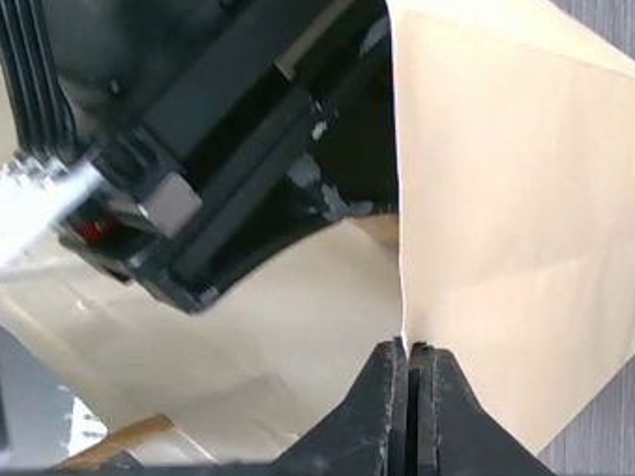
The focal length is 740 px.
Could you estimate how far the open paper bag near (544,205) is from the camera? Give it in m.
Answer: About 0.167m.
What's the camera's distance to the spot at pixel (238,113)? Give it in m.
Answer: 0.152m from the camera.
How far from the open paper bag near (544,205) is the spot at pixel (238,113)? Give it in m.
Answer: Best guess: 0.072m.
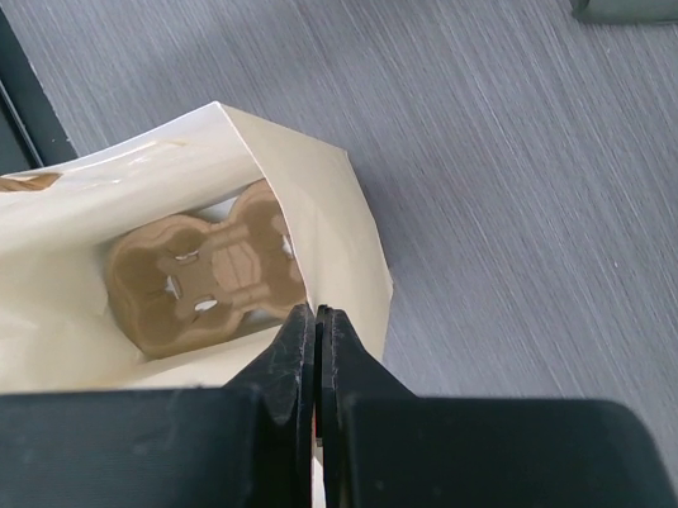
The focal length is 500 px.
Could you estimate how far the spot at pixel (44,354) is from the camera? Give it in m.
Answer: About 0.283m.
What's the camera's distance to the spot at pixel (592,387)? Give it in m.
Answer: 0.425m from the camera.
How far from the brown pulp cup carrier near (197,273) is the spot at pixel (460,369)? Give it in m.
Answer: Best guess: 0.235m.
